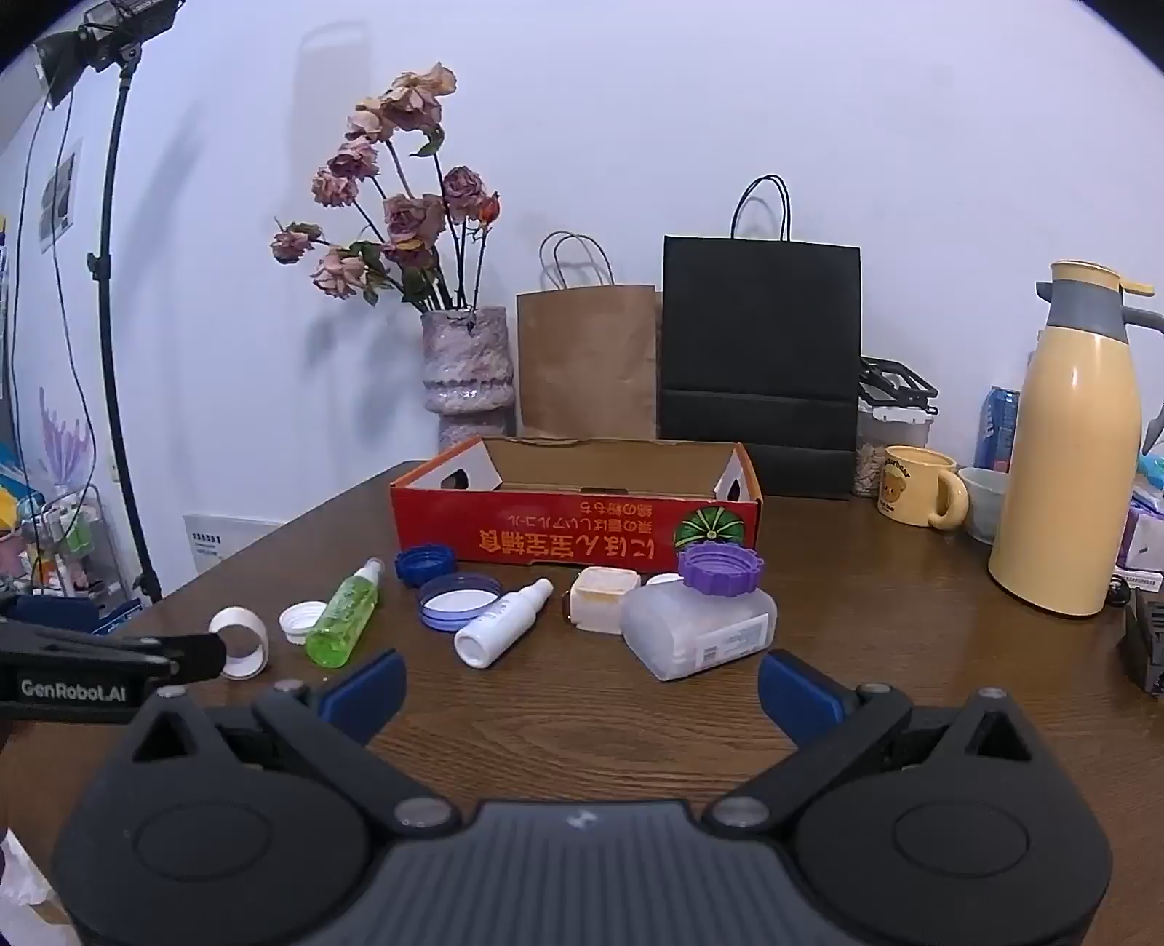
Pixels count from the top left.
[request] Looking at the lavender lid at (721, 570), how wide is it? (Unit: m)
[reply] Looks like 0.052 metres.
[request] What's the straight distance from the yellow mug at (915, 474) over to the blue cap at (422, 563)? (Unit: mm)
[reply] 539 millimetres
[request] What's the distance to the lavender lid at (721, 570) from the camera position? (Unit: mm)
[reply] Around 324 millimetres.
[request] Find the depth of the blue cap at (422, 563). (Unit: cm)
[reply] About 46.3 centimetres.
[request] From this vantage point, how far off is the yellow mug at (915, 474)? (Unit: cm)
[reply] The depth is 54.0 centimetres.
